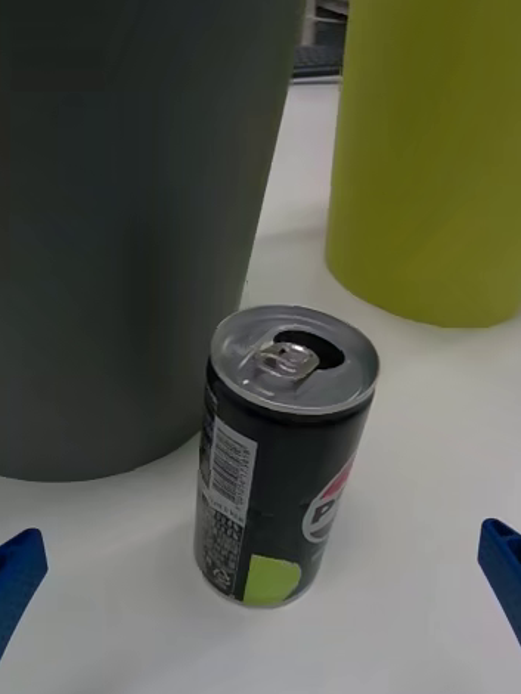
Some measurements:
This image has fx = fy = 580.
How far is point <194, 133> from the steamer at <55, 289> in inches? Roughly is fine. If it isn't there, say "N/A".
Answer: N/A
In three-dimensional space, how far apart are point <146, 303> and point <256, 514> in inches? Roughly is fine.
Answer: 3 inches
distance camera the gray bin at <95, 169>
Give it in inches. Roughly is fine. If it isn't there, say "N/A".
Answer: 7 inches
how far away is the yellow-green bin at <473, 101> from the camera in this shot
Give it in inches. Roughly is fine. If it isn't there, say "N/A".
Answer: 12 inches
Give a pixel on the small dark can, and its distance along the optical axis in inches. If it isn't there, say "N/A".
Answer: <281, 476>, 7 inches
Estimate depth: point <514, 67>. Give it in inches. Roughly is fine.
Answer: 11 inches
